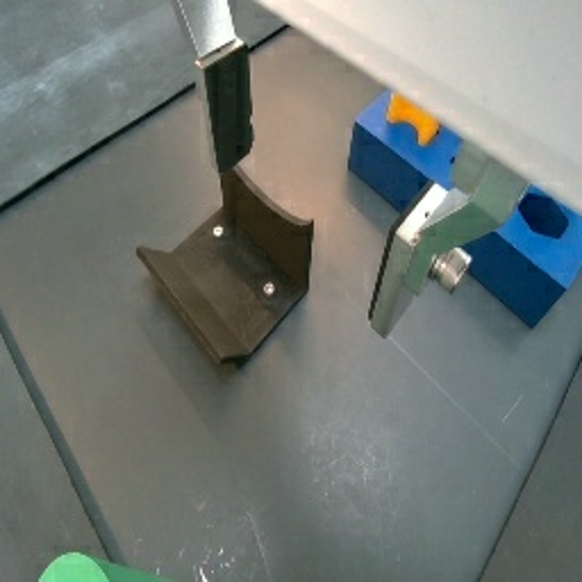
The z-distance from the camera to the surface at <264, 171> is 41.7 centimetres.
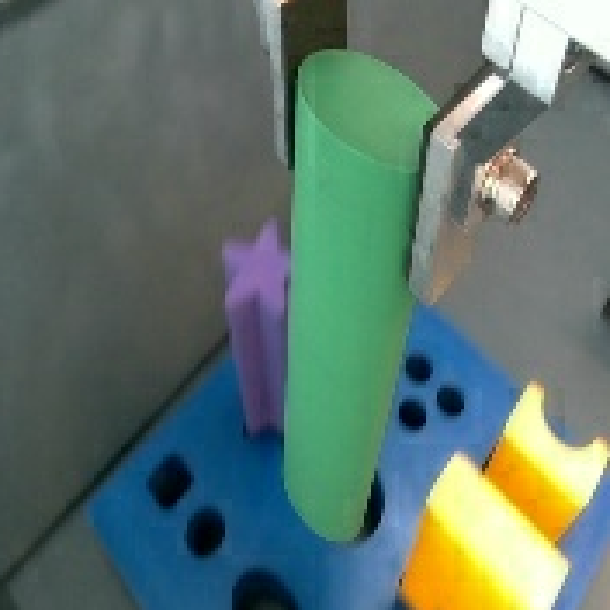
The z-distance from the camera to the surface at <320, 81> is 14.1 centimetres.
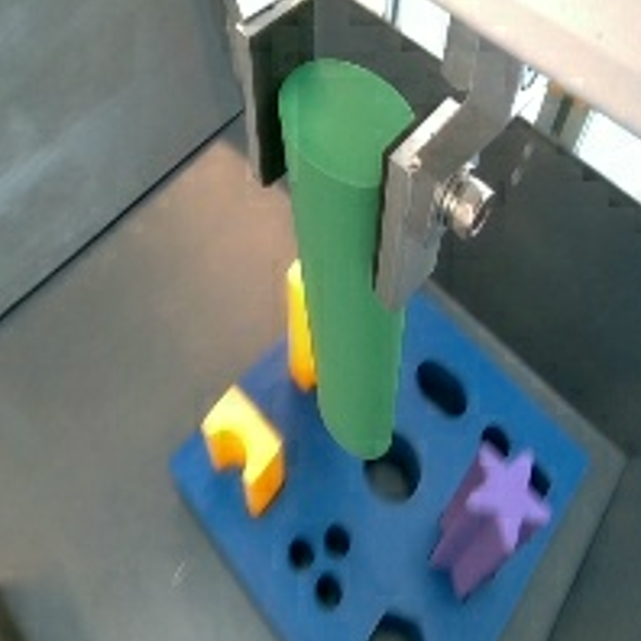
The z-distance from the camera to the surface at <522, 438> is 39.3 centimetres.
